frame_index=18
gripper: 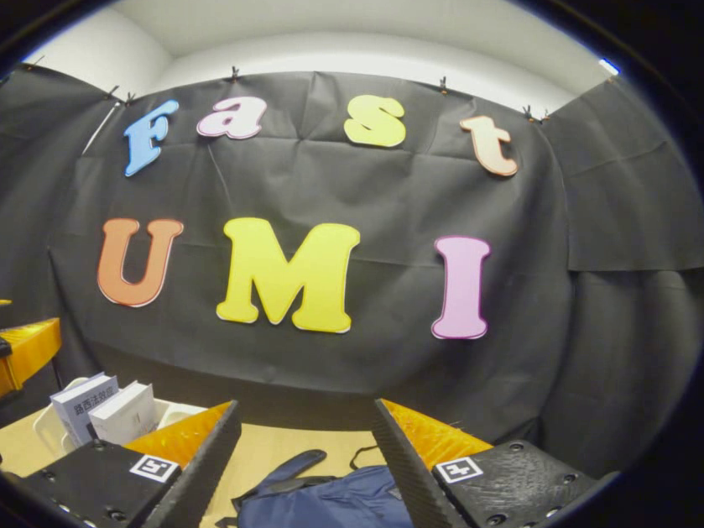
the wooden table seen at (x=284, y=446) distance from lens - 22.3 in.
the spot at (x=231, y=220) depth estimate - 28.8 in.
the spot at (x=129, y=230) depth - 25.1 in.
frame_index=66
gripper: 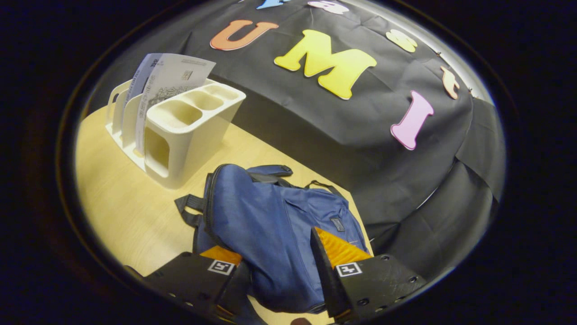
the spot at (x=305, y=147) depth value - 26.0 in.
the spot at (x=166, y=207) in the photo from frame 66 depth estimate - 7.8 in.
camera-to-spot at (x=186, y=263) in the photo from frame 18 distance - 27.1 in.
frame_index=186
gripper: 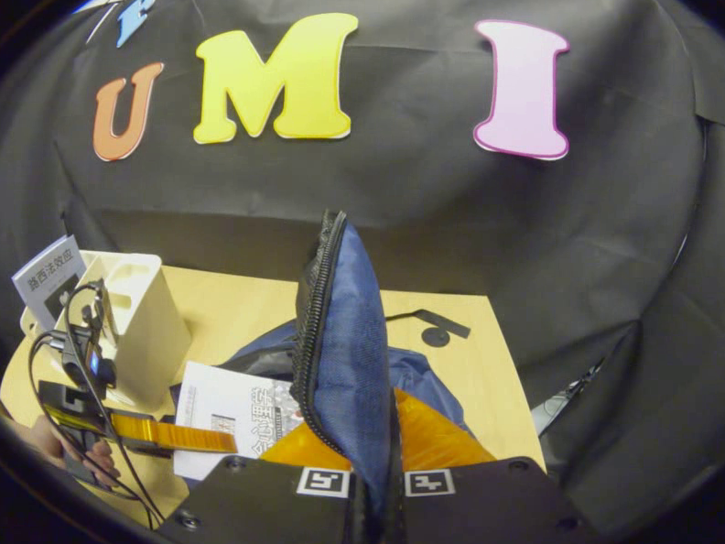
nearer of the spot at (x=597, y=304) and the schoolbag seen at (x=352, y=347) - The schoolbag seen at (x=352, y=347).
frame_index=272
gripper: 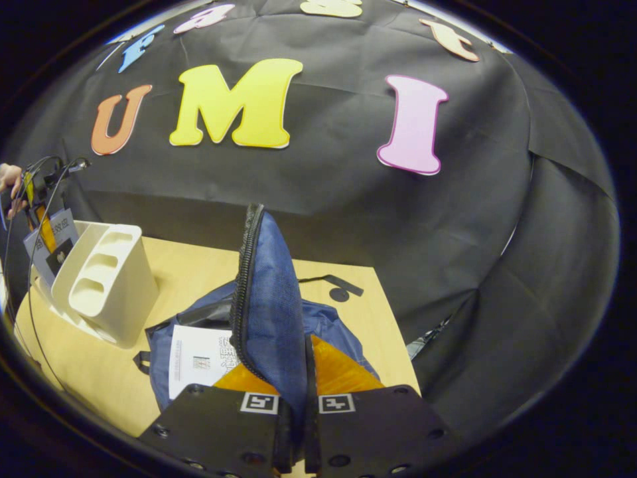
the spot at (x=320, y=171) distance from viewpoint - 21.8 in.
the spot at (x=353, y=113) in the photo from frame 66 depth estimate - 21.0 in.
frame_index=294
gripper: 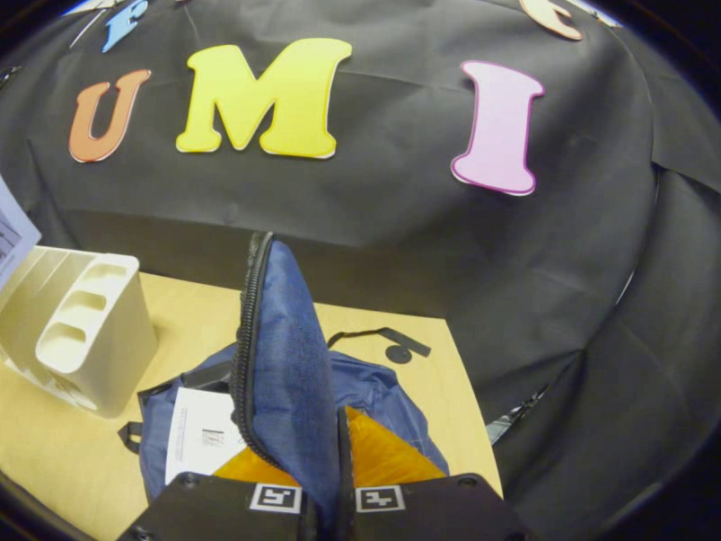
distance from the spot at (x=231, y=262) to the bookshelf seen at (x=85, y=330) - 16.3 in.
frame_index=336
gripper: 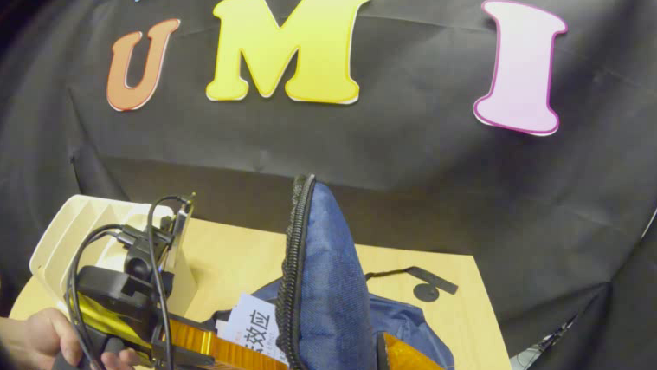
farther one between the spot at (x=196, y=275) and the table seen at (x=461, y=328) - The spot at (x=196, y=275).
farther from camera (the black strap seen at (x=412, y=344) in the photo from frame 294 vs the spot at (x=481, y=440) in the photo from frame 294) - The black strap seen at (x=412, y=344) in the photo from frame 294.
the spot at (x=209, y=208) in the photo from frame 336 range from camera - 30.1 in.
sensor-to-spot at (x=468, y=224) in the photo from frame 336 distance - 24.3 in.
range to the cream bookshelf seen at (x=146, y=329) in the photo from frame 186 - 14.5 in.
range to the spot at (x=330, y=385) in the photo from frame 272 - 3.0 in.
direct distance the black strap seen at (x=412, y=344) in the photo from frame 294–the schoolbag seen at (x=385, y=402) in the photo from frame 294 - 10.5 in.
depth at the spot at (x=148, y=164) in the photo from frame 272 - 20.0 in.
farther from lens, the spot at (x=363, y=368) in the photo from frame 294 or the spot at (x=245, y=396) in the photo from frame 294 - The spot at (x=363, y=368) in the photo from frame 294.
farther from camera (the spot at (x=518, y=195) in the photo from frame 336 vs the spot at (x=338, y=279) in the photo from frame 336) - The spot at (x=518, y=195) in the photo from frame 336.
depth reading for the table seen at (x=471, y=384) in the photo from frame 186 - 18.7 in.
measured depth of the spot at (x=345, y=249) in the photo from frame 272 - 27.5 in.
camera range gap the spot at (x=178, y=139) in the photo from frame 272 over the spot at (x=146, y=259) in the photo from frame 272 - 4.2 in.
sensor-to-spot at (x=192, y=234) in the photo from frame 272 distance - 25.5 in.
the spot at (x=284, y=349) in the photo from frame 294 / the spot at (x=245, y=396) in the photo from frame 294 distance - 0.9 in.
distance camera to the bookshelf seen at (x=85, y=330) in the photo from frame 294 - 10.7 in.
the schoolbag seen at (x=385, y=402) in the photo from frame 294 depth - 15.7 in.
